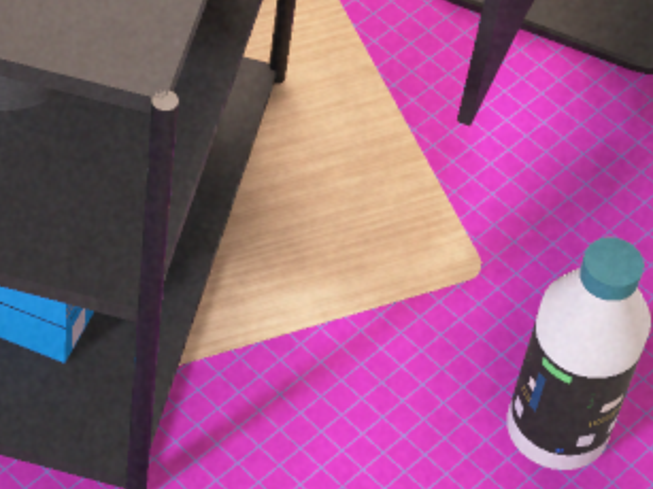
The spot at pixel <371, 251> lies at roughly 4.5 feet from the camera.
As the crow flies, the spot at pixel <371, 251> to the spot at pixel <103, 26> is 1.3 feet.
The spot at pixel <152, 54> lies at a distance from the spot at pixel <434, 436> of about 1.2 feet.
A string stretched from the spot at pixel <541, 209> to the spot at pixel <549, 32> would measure 0.4 feet.
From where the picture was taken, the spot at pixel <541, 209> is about 4.6 feet away.
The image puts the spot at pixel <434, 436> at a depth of 4.3 feet.
